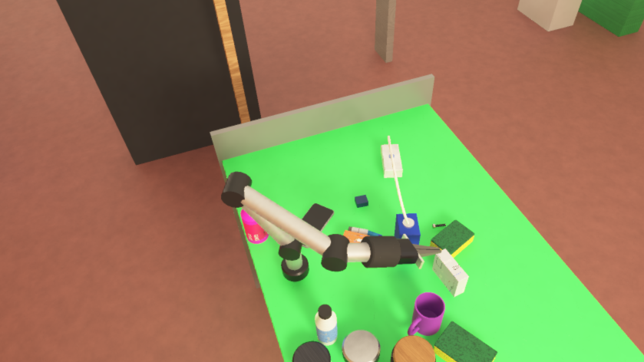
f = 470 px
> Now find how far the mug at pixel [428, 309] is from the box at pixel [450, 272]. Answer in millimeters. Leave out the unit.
102
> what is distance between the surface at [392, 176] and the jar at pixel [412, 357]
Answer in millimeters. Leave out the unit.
624
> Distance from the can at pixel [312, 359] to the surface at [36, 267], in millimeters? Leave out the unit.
1794
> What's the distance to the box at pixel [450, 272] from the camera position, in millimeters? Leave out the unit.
1118
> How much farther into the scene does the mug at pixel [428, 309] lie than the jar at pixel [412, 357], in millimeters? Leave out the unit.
204
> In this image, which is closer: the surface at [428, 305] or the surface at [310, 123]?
surface at [428, 305]
